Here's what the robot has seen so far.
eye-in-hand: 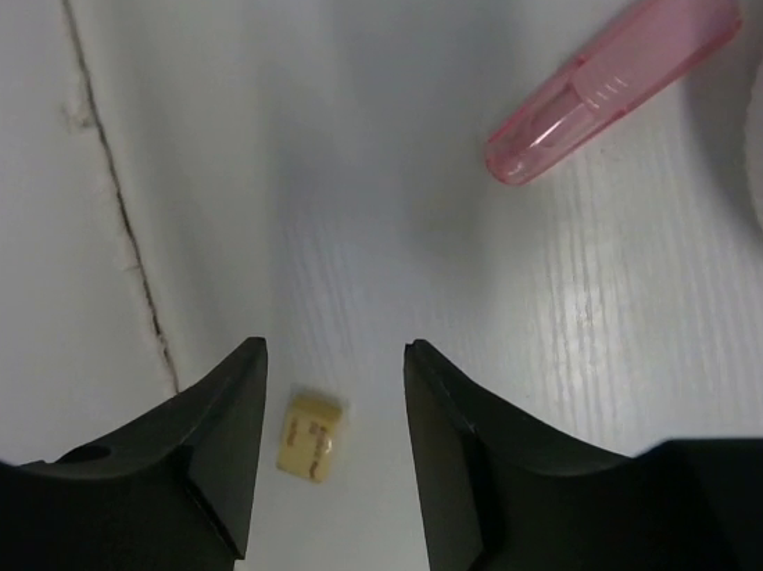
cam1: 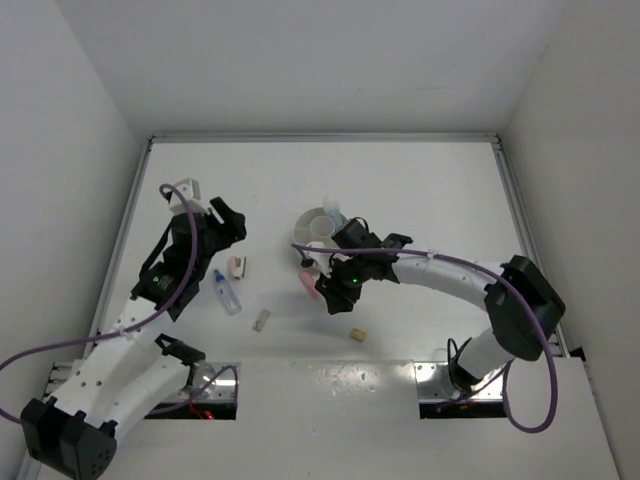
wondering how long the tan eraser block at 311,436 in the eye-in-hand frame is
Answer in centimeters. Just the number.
3.8
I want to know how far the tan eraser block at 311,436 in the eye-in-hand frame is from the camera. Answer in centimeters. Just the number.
23.5
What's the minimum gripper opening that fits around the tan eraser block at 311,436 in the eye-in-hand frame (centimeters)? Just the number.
2.3
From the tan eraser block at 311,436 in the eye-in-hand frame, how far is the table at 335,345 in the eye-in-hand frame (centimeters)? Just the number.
4.1
